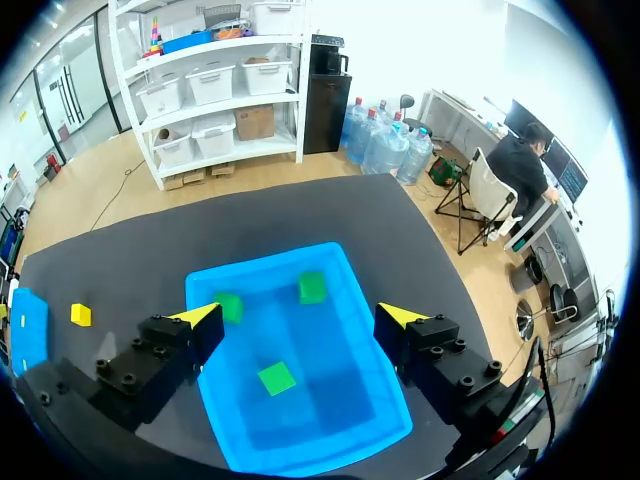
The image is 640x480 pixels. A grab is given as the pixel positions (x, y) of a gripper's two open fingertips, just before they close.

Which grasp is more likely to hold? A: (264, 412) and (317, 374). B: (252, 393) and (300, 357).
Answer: B

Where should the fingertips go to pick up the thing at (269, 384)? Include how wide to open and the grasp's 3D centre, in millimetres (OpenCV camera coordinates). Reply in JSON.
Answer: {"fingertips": [[257, 387], [298, 367]], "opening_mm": 53, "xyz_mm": [-33, 162, 195]}

